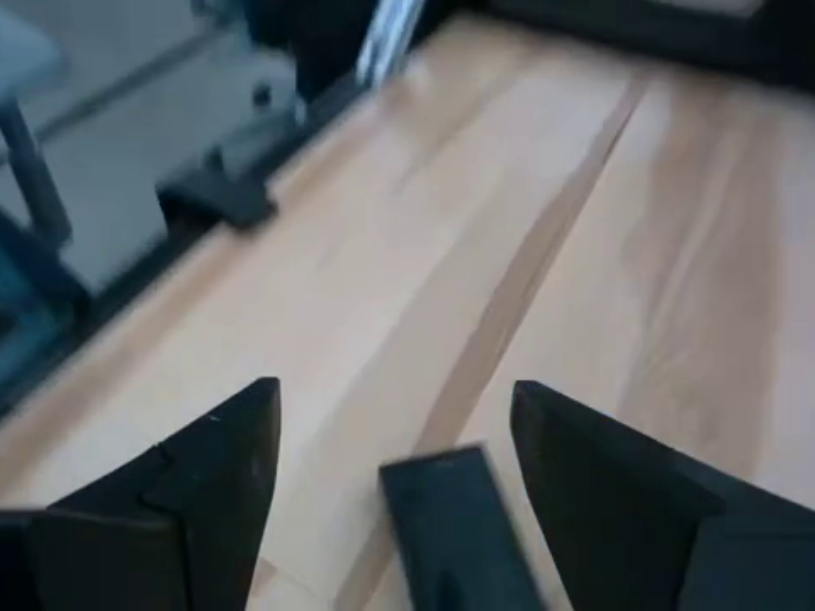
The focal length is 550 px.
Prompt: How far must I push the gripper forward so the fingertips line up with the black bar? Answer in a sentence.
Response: In the pointing direction, the distance still to close between the jaws and the black bar is 0.029 m.

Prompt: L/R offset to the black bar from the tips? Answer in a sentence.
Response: The left-right offset of the black bar with respect to the end effector is 0.021 m right.

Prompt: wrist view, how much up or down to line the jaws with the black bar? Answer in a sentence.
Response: In the gripper frame, the vertical correction needed to align with the black bar is 0.057 m down.

